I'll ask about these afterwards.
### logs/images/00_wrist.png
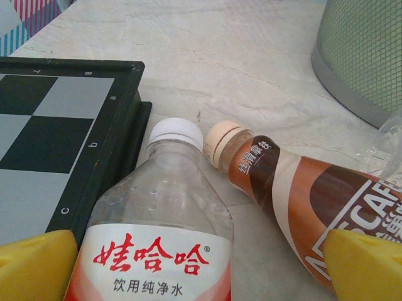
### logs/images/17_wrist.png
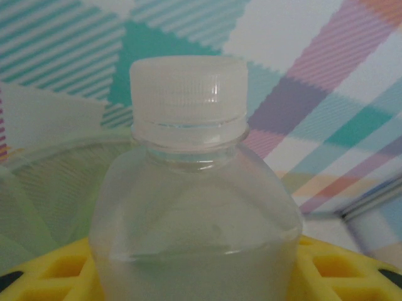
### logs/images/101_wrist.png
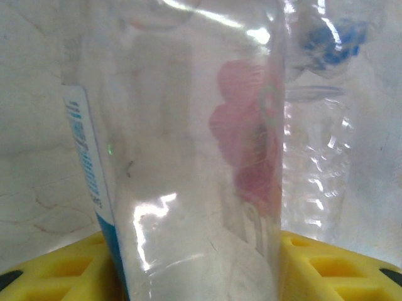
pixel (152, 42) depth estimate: 11.0 centimetres.
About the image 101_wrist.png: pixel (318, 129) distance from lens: 21.5 centimetres.
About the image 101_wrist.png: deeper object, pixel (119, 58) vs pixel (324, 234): Pixel (324, 234).
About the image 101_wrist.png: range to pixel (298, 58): 18.5 centimetres.
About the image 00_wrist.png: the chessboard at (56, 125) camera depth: 14.6 centimetres.
